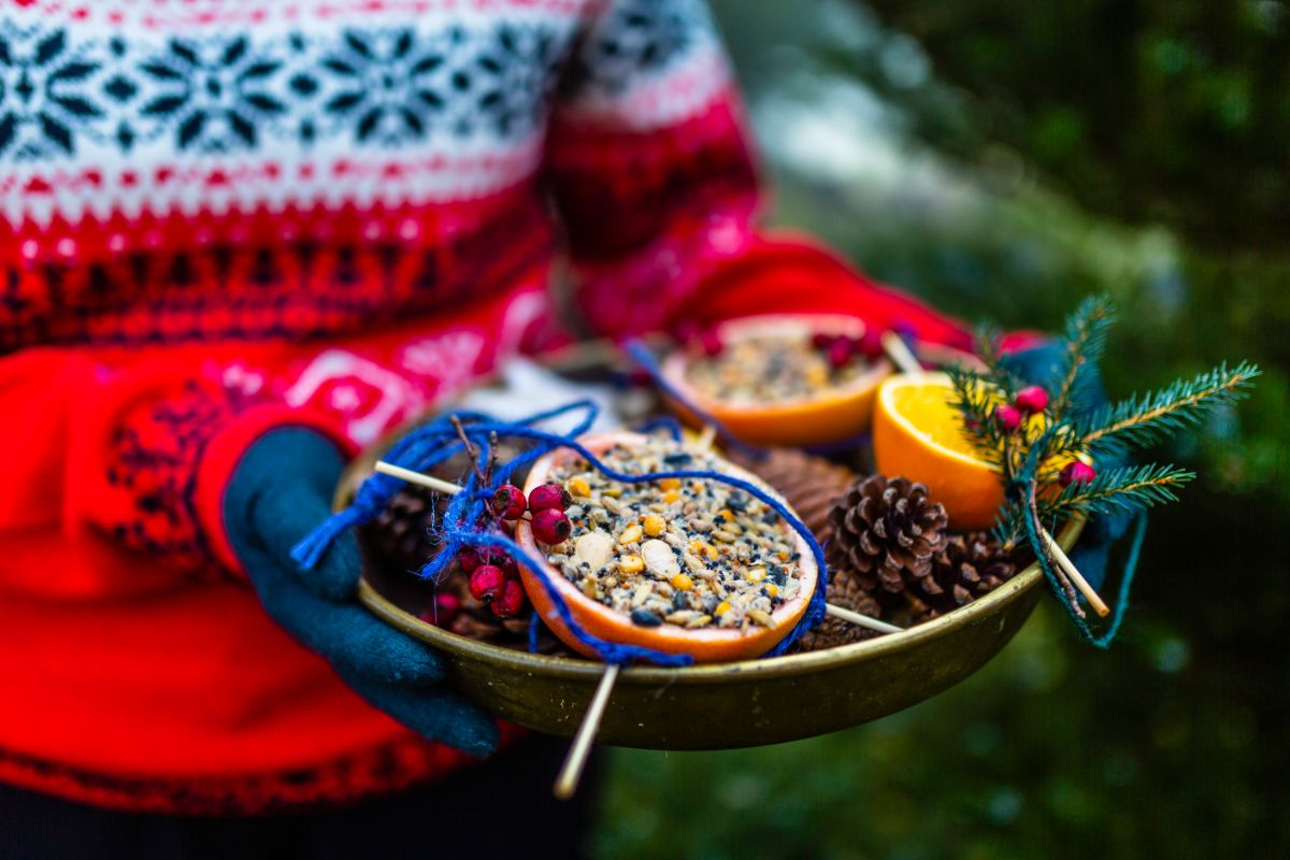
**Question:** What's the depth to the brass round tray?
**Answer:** About 0.543 m

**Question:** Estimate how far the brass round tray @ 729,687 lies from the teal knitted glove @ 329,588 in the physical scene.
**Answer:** About 0.176 m

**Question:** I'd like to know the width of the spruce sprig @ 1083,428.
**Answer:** About 0.085 m

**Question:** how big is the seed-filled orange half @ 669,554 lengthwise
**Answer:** About 0.121 m

